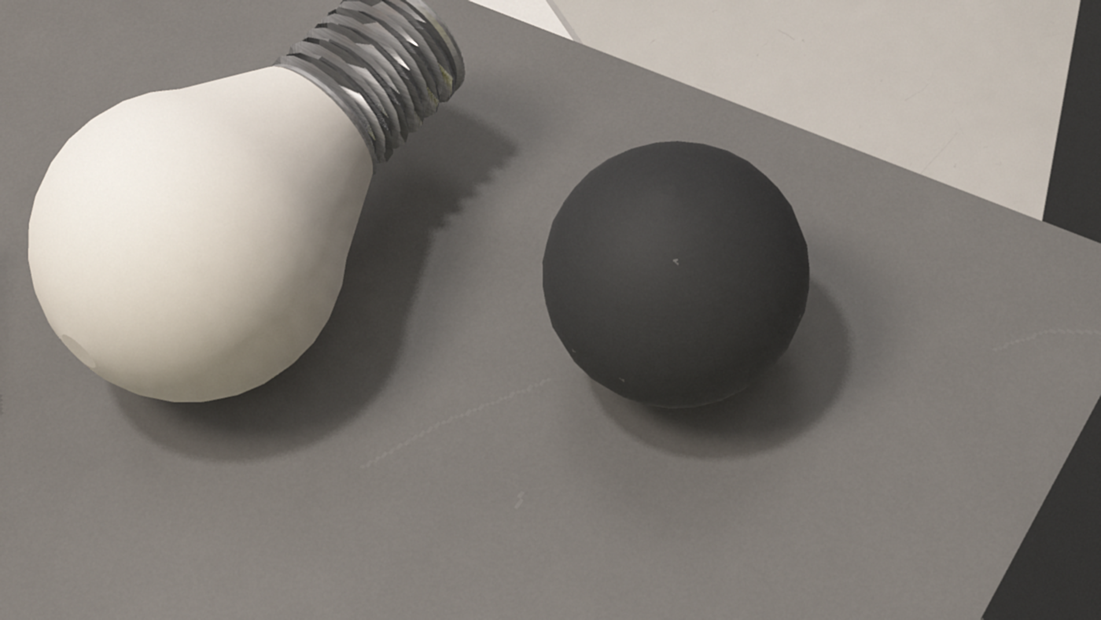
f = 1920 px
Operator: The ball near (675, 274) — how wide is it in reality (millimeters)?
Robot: 41
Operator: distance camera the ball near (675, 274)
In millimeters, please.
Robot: 288
